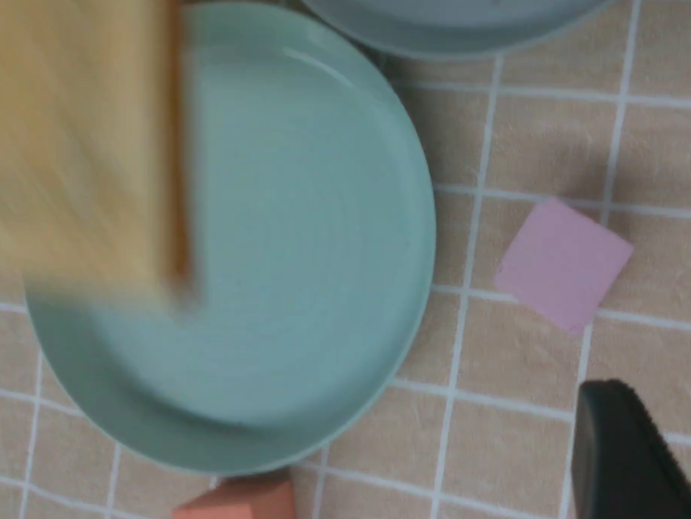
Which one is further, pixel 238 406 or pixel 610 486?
pixel 238 406

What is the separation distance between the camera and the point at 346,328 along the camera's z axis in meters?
0.28

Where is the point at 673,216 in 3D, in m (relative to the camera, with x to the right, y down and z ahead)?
(0.119, -0.016, 0.241)

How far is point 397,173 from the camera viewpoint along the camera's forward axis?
27.3cm

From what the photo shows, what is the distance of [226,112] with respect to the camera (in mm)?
303

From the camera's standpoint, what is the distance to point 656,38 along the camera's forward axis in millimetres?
246

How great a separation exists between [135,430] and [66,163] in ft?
0.54

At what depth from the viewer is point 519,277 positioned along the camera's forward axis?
0.23m

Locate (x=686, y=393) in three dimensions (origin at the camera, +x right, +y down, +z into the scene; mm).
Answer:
(122, 48, 236)

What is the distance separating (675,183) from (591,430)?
7.02 inches

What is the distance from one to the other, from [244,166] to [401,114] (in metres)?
0.08

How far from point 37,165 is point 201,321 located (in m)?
0.14

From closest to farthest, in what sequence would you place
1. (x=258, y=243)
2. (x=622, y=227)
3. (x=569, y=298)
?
1. (x=569, y=298)
2. (x=622, y=227)
3. (x=258, y=243)

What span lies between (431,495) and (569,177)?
0.13m

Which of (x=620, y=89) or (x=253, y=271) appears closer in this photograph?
(x=620, y=89)

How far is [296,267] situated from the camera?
29.0 cm

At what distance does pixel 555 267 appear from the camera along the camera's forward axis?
0.727 feet

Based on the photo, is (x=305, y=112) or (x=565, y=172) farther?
(x=305, y=112)

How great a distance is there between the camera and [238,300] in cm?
29.9

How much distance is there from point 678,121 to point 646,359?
88mm

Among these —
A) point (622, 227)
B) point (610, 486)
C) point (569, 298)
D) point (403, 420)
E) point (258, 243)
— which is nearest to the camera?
point (610, 486)

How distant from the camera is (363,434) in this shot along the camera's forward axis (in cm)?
27.7

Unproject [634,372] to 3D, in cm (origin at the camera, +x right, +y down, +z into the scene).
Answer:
(10.6, 4.2, 24.3)
